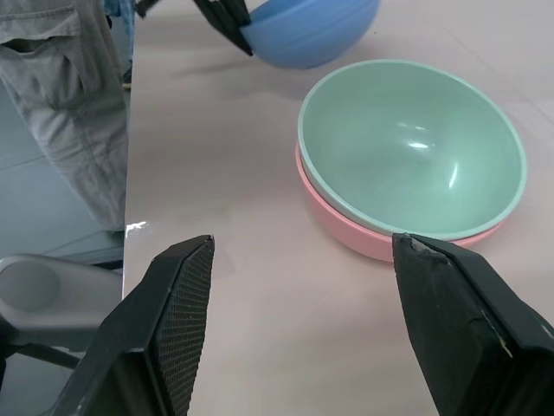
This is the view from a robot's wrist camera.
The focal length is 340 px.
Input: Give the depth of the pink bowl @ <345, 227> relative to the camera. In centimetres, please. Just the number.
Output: 20
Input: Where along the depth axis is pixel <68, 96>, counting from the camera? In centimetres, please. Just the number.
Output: 73
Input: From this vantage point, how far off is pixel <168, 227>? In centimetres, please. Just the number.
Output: 25
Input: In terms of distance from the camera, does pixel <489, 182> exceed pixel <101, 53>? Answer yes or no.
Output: no
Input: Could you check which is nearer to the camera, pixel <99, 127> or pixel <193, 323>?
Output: pixel <193, 323>
